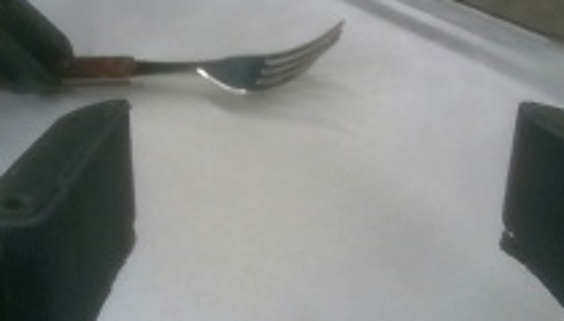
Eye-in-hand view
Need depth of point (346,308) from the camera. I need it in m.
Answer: 0.197 metres
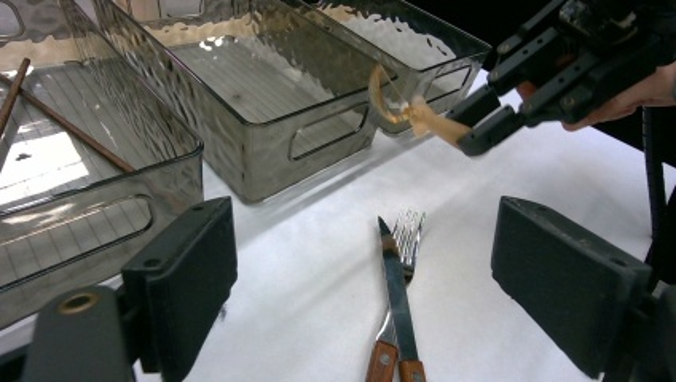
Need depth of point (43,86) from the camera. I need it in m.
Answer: 0.307 metres
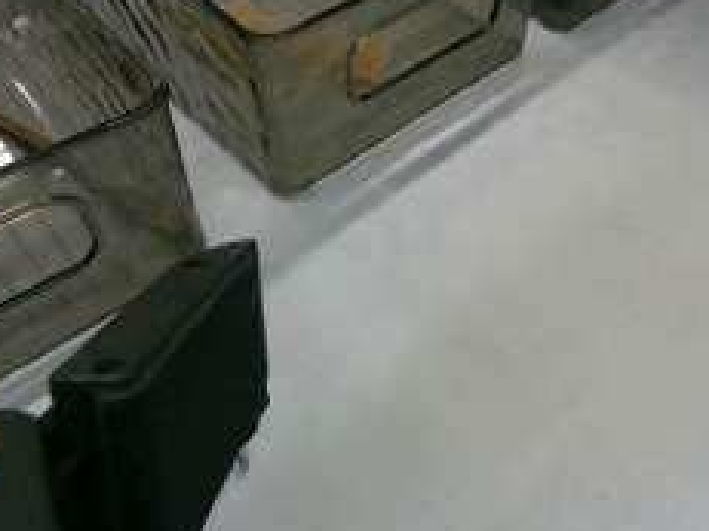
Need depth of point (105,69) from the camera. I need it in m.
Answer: 0.231 metres
